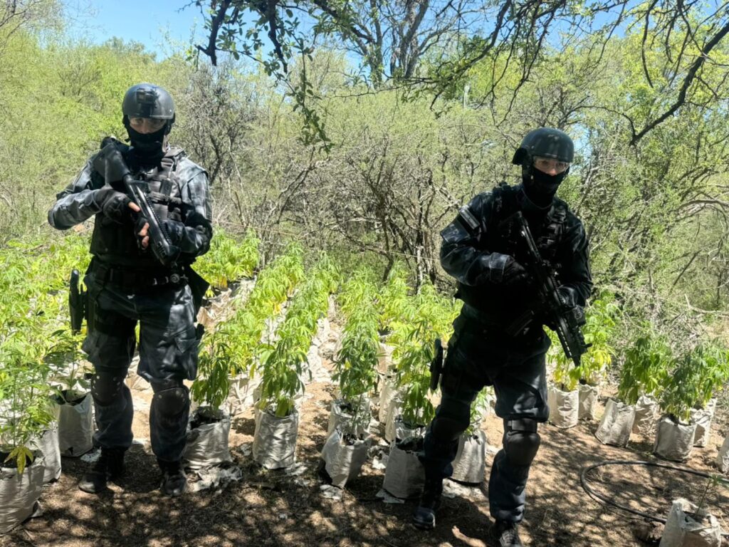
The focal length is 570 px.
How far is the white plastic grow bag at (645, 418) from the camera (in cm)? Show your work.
Endpoints: (648, 396), (643, 436)
Real size ≈ 36.3 cm
Size in pixels = √((648 - 643)² + (436 - 396)²) = 40 px
Distance = focal length · real size / size in pixels = 570 · 36.3 / 40 = 517.3 cm
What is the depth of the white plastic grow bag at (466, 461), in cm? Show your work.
Endpoints: (476, 430), (471, 485)
Real size ≈ 35.6 cm
Size in pixels = √((476 - 471)² + (485 - 430)²) = 55 px
Distance = focal length · real size / size in pixels = 570 · 35.6 / 55 = 368.9 cm
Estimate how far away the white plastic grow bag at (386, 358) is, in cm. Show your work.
Endpoints: (386, 343), (383, 374)
Real size ≈ 31.6 cm
Size in pixels = √((386 - 383)² + (374 - 343)²) = 31 px
Distance = focal length · real size / size in pixels = 570 · 31.6 / 31 = 581.0 cm
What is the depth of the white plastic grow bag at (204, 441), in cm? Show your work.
Endpoints: (206, 405), (206, 468)
Real size ≈ 37.6 cm
Size in pixels = 468 - 405 = 63 px
Distance = focal length · real size / size in pixels = 570 · 37.6 / 63 = 340.2 cm
